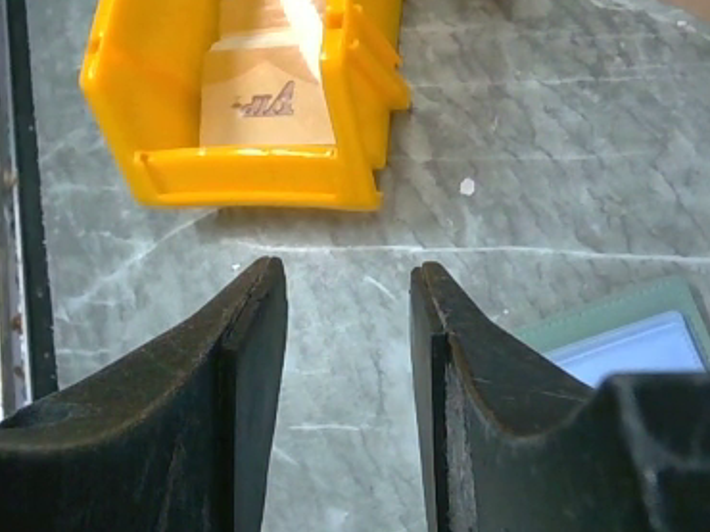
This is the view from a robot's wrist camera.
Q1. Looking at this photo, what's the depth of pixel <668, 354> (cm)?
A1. 27.5 cm.

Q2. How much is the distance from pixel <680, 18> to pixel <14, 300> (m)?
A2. 0.354 m.

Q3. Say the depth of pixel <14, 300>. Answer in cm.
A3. 40.8 cm.

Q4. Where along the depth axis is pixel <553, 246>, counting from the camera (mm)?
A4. 300 mm.

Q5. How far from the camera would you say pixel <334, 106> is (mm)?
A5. 275 mm.

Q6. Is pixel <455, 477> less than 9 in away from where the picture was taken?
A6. Yes.

